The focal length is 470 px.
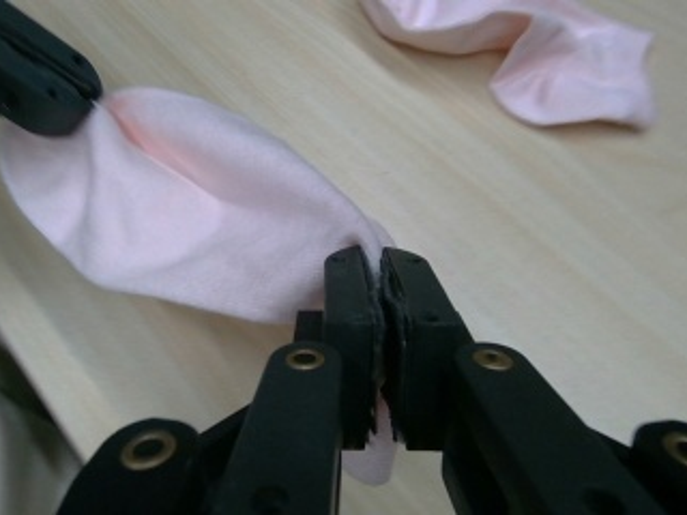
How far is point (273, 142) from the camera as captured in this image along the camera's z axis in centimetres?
11.7

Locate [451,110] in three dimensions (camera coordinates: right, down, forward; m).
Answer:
(0.053, -0.072, 0.229)

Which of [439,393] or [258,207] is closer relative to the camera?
[439,393]

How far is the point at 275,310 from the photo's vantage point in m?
0.110

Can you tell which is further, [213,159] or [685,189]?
[685,189]

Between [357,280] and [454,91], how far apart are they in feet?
0.581

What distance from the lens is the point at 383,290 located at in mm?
94

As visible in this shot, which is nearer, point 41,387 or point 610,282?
point 41,387

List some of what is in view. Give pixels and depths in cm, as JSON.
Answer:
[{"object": "cloth", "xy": [179, 215], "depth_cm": 11.8}]

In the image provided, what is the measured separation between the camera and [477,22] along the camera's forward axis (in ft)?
0.713

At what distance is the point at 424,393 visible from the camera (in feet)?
0.249

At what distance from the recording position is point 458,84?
0.776 feet

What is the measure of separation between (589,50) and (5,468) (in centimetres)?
33.3

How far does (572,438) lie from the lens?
0.055m

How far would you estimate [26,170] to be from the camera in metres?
0.140

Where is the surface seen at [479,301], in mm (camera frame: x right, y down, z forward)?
(55, 18, 189)

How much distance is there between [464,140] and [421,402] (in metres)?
0.172
